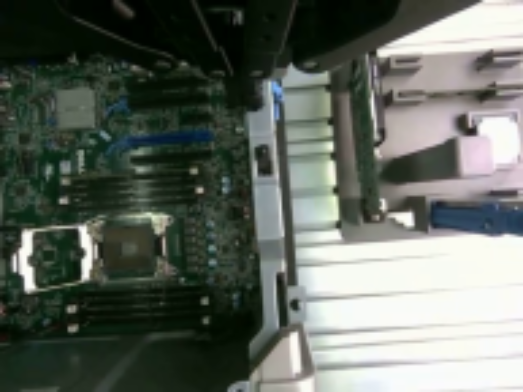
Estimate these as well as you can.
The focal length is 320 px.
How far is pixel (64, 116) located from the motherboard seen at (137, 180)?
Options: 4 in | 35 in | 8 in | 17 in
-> 4 in
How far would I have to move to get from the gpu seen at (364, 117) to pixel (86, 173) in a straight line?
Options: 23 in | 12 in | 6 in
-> 12 in
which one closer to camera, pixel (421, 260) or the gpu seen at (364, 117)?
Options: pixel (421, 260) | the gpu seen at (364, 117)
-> the gpu seen at (364, 117)
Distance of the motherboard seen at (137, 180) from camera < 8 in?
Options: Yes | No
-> No
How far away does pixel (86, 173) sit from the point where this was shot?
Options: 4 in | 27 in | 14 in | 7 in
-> 14 in
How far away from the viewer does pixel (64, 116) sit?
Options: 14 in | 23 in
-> 14 in
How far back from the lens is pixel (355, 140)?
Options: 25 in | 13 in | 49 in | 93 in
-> 13 in
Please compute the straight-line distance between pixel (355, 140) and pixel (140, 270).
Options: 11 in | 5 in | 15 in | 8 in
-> 11 in
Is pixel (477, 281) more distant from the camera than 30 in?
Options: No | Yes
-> No
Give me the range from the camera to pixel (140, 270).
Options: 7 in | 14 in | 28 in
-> 14 in
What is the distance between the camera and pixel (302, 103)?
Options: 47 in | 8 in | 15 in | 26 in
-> 15 in
